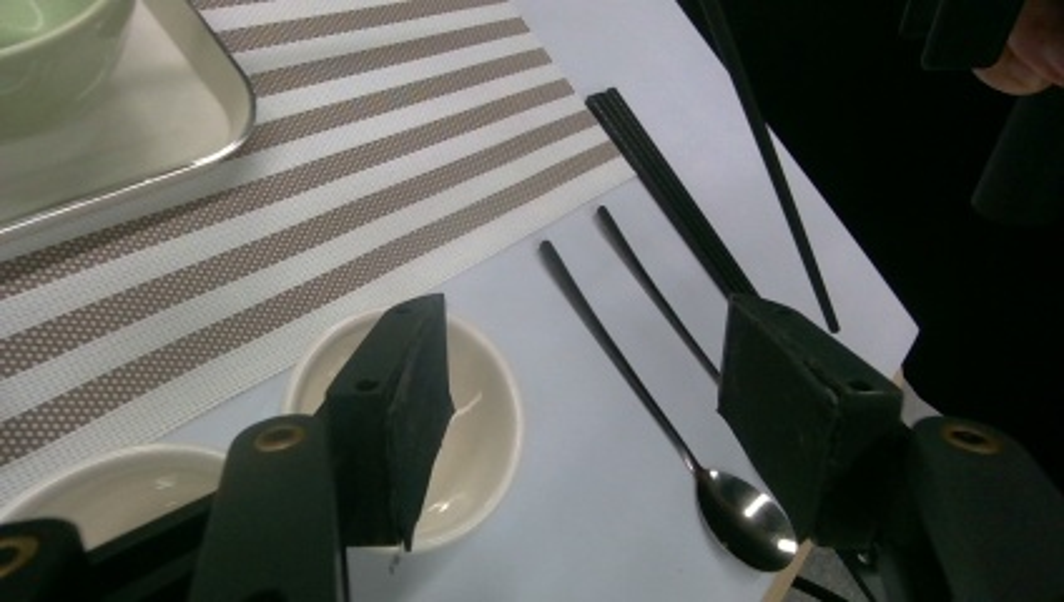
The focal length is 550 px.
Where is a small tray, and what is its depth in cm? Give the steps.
Pixel: (166, 121)
Edges: (31, 230), (218, 43)
Size in pixels = √((218 − 31)² + (230 − 43)²) = 264 px
Actual size ≈ 9.2 cm
Distance from the camera = focal length × actual size / size in pixels = 550 × 9.2 / 264 = 19.2 cm
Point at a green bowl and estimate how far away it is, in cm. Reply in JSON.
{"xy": [61, 33], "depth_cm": 13.2}
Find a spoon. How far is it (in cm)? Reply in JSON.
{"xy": [744, 517], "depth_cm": 25.0}
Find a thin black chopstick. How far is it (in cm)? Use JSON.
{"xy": [616, 232], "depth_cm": 29.1}
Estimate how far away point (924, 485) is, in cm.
6.0
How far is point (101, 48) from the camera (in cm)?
15.2
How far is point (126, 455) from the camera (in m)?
0.110
